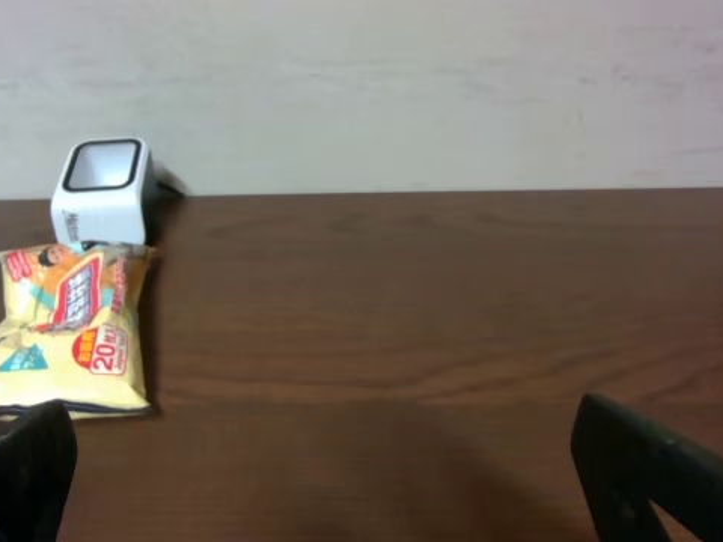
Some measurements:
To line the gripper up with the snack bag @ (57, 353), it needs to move 0.160 meters left.
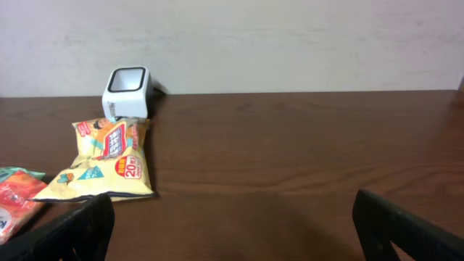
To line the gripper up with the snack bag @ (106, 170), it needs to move 0.158 meters left.
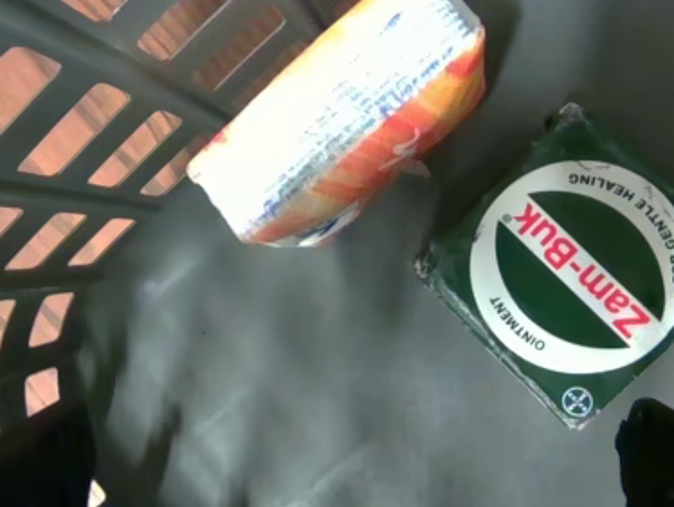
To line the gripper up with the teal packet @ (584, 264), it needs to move 0.062 meters right.
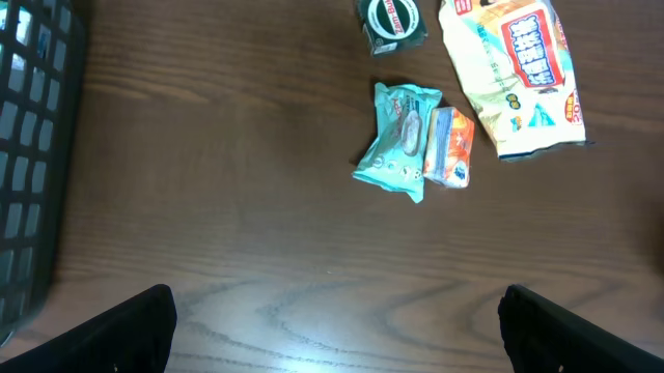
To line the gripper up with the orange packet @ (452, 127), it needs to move 0.116 meters right.
